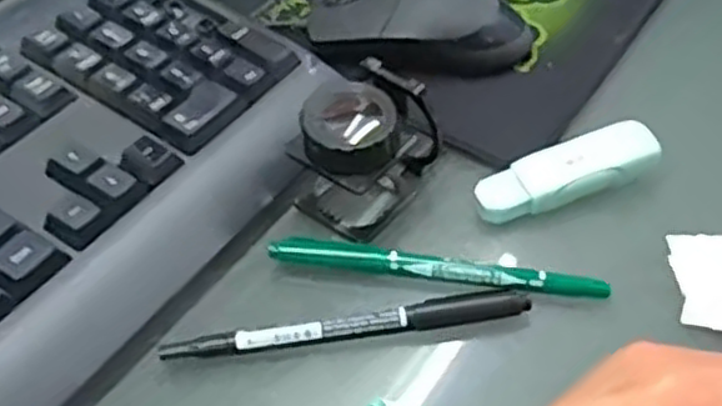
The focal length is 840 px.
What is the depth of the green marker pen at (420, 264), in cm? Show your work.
Edges: (268, 249), (611, 288)
Actual size across the view ≈ 14.2 cm
Size in the image = √((611 - 268)² + (288 - 249)²) = 345 px
Depth = focal length · actual size / size in the image = 840 · 14.2 / 345 = 34.6 cm
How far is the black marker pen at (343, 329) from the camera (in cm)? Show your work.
Edges: (162, 360), (530, 298)
Actual size across the view ≈ 14.4 cm
Size in the image = √((530 - 162)² + (360 - 298)²) = 373 px
Depth = focal length · actual size / size in the image = 840 · 14.4 / 373 = 32.4 cm
